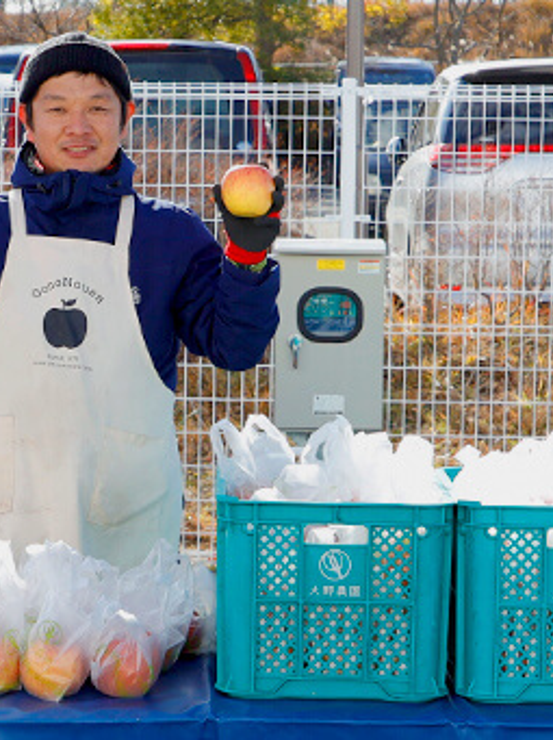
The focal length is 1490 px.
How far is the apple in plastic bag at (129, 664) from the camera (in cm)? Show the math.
Endpoints: (91, 667), (160, 667)
Actual size: about 12.2 cm
Size in the image = 160 - 91 = 69 px
Distance from the camera = focal length * actual size / size in the image = 1490 * 12.2 / 69 = 263.4 cm
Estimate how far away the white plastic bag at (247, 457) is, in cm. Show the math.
Endpoints: (213, 456), (295, 456)
Actual size: about 16.1 cm
Size in the image = 295 - 213 = 82 px
Distance from the camera = focal length * actual size / size in the image = 1490 * 16.1 / 82 = 292.5 cm
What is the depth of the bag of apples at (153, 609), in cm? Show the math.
Endpoints: (161, 541), (161, 669)
Actual size: about 24.1 cm
Size in the image = 669 - 541 = 128 px
Distance from the camera = focal length * actual size / size in the image = 1490 * 24.1 / 128 = 280.5 cm
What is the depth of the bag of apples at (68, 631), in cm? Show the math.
Endpoints: (74, 549), (34, 696)
Actual size: about 27.4 cm
Size in the image = sqrt((74 - 34)^2 + (696 - 549)^2) = 152 px
Distance from the camera = focal length * actual size / size in the image = 1490 * 27.4 / 152 = 268.6 cm
